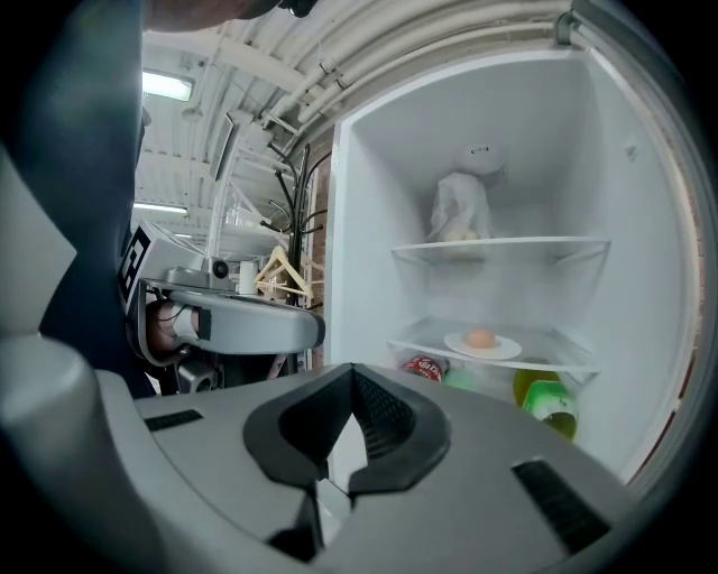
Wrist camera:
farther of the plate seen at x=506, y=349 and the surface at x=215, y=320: The plate seen at x=506, y=349
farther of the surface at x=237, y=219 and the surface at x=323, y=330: The surface at x=237, y=219
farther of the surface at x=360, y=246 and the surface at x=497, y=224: The surface at x=497, y=224
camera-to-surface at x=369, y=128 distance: 254 mm
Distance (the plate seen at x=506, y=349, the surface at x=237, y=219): 1218 mm
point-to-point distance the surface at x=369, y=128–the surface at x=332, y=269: 278 mm
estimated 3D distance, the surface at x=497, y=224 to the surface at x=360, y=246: 471 mm
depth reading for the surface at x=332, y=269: 259 mm
